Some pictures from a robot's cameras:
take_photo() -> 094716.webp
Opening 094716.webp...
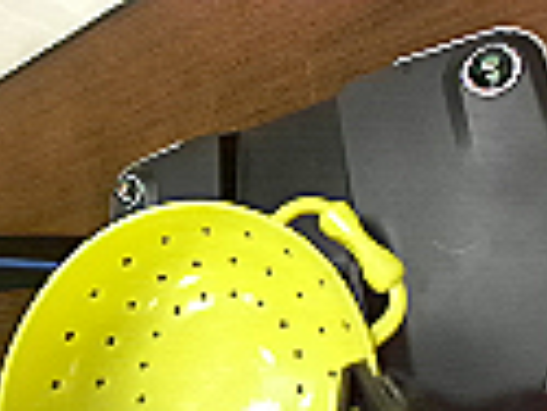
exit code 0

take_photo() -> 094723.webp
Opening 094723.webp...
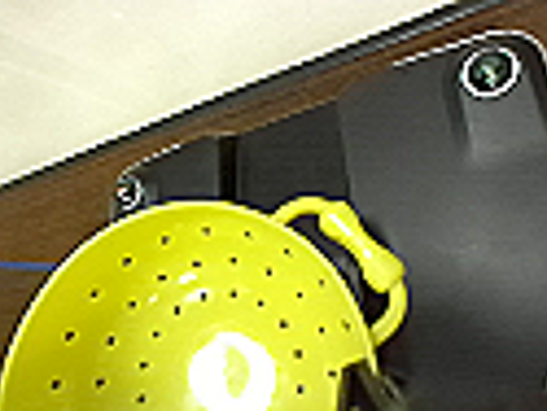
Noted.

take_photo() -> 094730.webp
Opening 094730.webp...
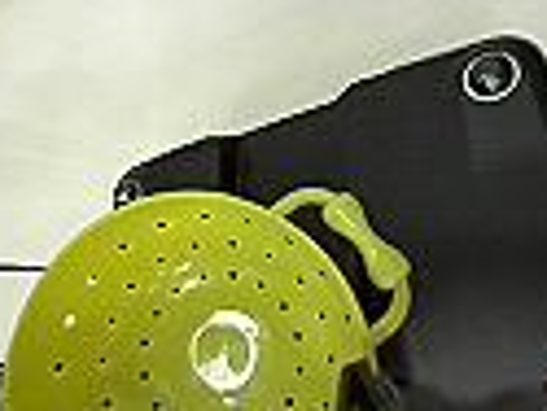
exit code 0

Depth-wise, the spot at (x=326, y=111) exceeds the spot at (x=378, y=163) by 11.3 cm.
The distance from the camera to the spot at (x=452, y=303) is 36.9 cm.
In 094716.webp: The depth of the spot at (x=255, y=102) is 82.0 cm.
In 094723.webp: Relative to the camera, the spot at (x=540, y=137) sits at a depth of 36.1 cm.
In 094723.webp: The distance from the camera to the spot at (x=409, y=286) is 39.1 cm.
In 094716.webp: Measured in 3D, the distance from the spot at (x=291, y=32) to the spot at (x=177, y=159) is 37.2 cm.
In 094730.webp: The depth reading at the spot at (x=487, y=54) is 39.1 cm.
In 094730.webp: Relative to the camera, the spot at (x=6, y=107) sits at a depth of 127.4 cm.
